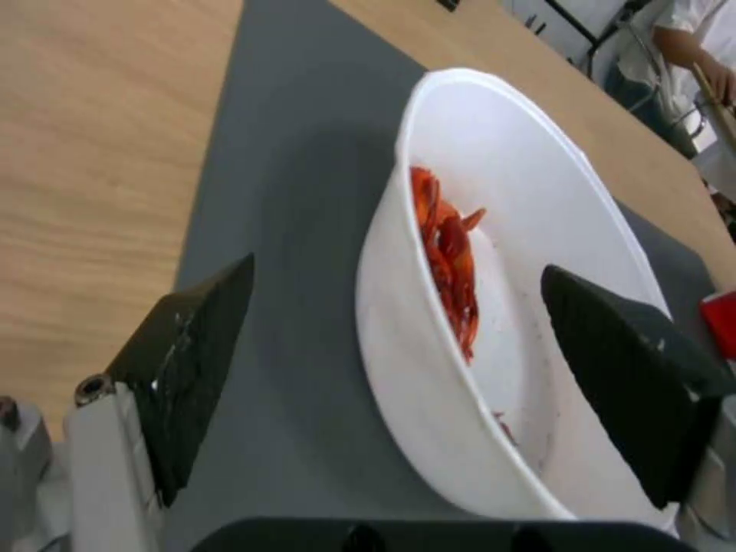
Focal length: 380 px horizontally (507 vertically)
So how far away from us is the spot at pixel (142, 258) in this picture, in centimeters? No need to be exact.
about 21 centimeters
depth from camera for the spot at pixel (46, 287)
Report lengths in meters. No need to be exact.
about 0.18 meters
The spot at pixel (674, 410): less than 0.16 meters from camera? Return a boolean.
true
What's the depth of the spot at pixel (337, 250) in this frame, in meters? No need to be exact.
about 0.27 meters
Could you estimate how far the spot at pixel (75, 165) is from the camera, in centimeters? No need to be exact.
about 21 centimeters
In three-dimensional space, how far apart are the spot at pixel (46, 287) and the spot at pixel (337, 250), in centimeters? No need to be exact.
about 17 centimeters
